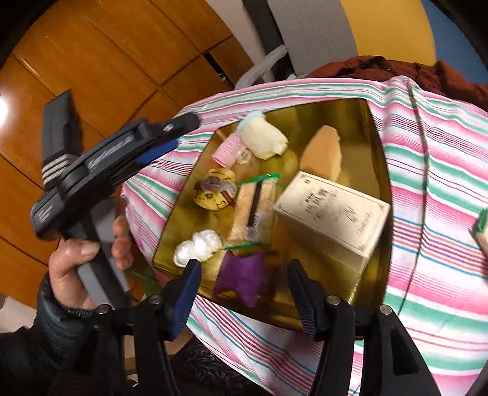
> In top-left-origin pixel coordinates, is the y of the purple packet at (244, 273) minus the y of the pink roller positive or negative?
positive
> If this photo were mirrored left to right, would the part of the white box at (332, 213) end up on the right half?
no
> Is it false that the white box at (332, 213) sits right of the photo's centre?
no
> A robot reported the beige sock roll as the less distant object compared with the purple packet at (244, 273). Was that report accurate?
no
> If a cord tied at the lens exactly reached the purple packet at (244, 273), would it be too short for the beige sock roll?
yes
